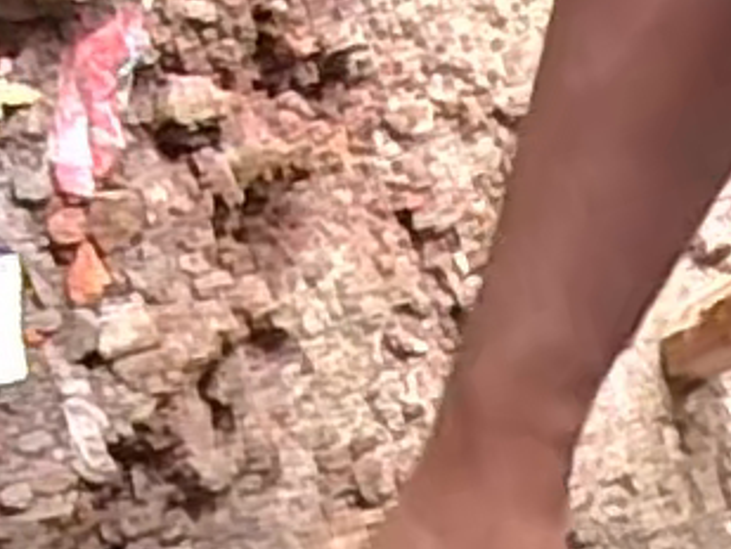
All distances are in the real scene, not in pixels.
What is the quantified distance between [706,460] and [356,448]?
17.1cm

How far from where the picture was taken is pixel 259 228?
26.54 inches

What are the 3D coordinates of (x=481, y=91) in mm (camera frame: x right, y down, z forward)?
(62, -98, 762)

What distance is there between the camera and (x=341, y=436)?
68.3 centimetres

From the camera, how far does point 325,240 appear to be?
0.705 metres

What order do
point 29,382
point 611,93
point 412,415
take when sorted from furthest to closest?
point 412,415 → point 29,382 → point 611,93

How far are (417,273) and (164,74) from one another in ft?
0.575

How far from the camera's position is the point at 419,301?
71.9cm

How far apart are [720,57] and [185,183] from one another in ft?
0.905

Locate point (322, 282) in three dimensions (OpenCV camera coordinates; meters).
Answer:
(-0.021, 0.004, 0.697)

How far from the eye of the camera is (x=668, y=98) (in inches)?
15.96

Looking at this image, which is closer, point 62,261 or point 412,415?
point 62,261

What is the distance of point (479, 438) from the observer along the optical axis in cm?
43.0

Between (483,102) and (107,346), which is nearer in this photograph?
(107,346)

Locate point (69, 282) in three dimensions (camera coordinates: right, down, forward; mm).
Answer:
(-122, 3, 586)

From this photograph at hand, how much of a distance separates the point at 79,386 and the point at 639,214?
0.840 feet

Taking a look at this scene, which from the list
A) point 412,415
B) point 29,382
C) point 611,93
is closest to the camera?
point 611,93

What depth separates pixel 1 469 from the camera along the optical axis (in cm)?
56.4

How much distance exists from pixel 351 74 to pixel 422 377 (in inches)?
6.22

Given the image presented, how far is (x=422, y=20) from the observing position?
0.771 m

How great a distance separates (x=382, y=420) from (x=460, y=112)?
0.172m

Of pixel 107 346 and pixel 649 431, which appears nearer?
pixel 107 346

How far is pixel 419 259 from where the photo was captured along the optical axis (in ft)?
2.381
